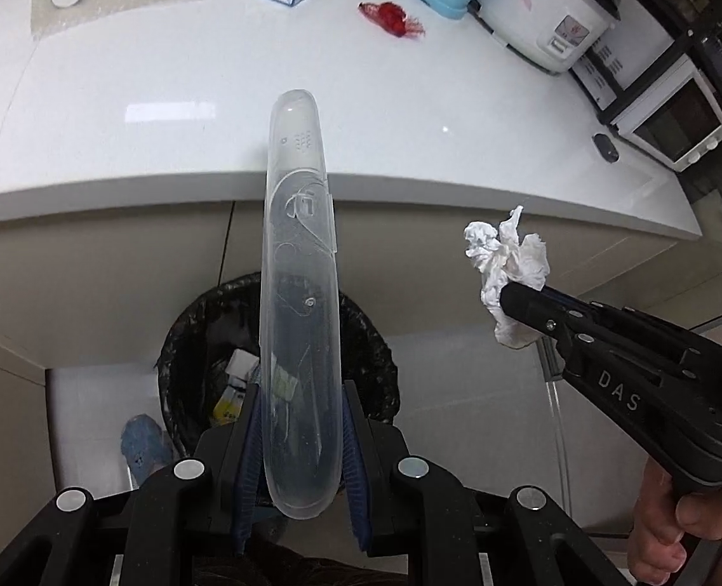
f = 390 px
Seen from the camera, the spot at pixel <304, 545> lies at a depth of 88.8 cm.
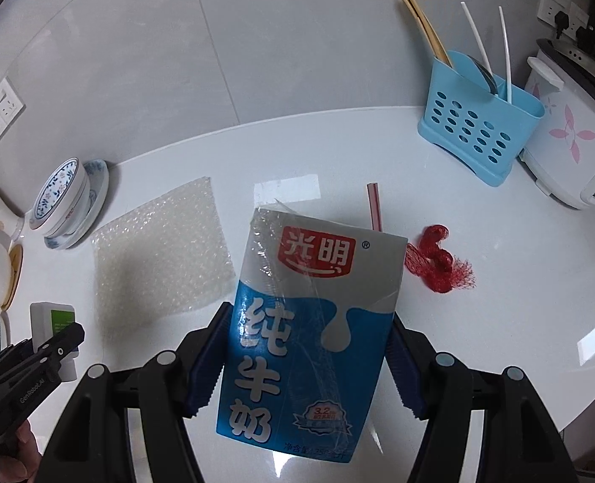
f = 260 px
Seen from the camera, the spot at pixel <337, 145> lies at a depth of 34.3 cm.
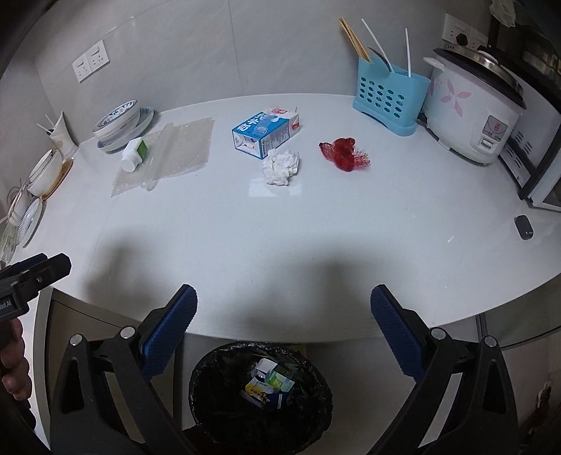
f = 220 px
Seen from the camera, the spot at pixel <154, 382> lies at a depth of 58.5 cm.
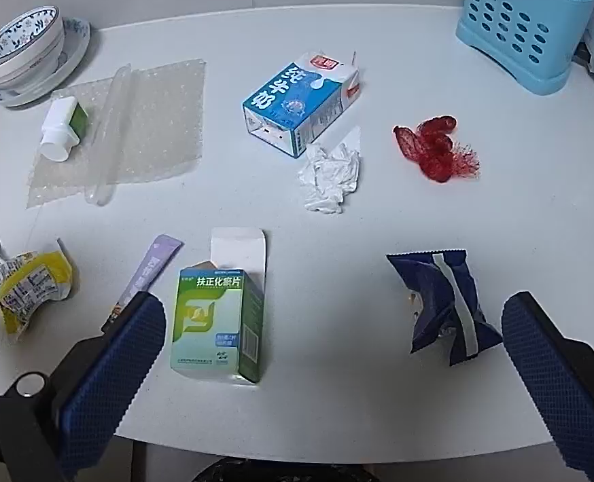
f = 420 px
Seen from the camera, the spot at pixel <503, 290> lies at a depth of 30.4 cm.
